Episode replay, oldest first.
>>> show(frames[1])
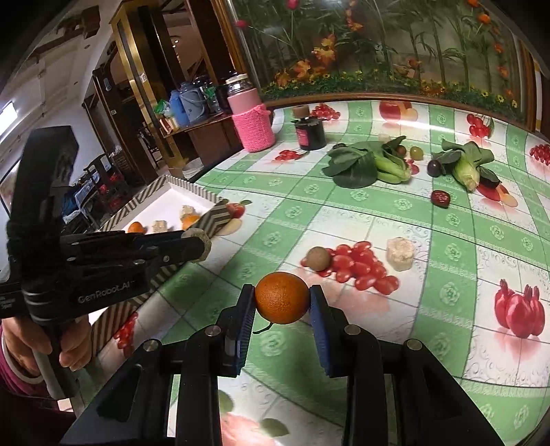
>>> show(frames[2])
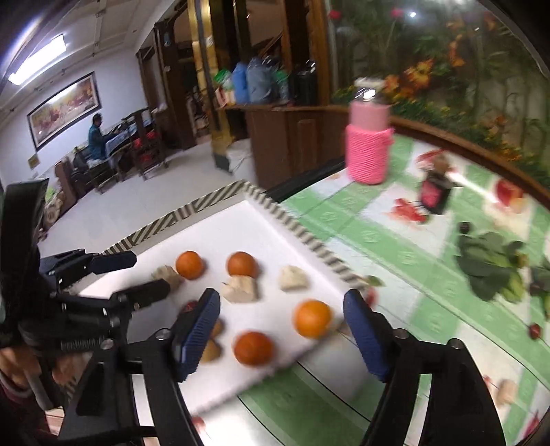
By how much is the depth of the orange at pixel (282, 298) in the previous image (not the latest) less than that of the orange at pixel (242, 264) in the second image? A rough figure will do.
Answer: 10 cm.
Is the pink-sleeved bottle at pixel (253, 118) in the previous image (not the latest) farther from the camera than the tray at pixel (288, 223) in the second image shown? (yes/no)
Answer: Yes.
